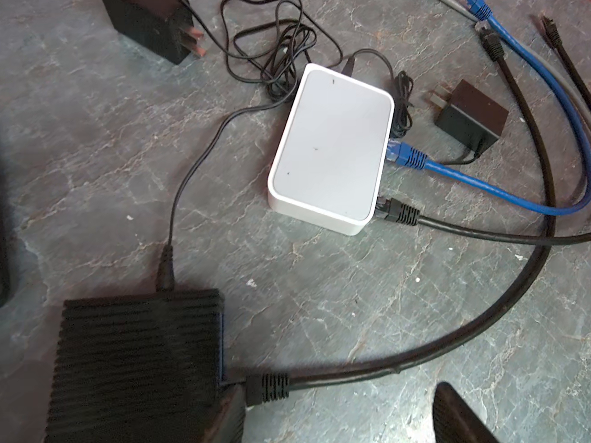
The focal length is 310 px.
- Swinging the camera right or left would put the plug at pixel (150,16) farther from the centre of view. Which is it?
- Right.
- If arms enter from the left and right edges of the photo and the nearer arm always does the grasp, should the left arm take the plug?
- Yes.
